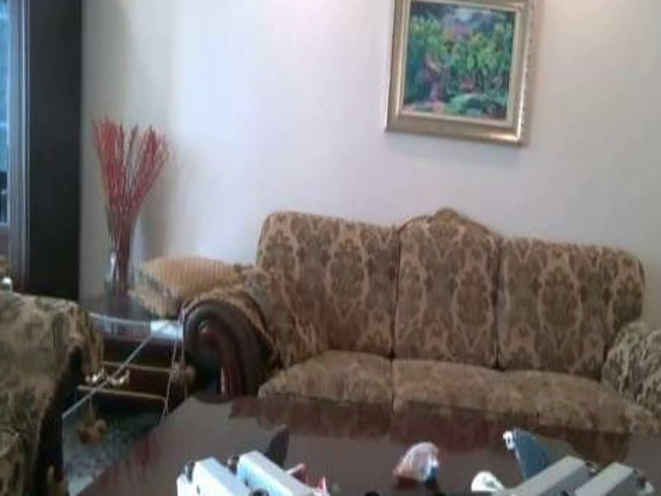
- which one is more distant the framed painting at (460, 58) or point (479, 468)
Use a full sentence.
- Of the pair the framed painting at (460, 58) and point (479, 468), the one farther out is the framed painting at (460, 58).
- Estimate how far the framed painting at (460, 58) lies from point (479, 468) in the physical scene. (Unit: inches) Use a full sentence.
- The segment joining point (479, 468) and the framed painting at (460, 58) has a length of 81.0 inches.
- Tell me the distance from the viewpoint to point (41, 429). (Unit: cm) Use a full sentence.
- The distance from the camera to point (41, 429) is 131.8 centimetres.
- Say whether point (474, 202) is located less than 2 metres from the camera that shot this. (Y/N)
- N.
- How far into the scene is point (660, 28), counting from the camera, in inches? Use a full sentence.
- Seen from the camera, point (660, 28) lies at a depth of 99.4 inches.
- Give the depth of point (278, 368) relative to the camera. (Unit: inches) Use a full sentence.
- The estimated depth of point (278, 368) from the camera is 76.1 inches.
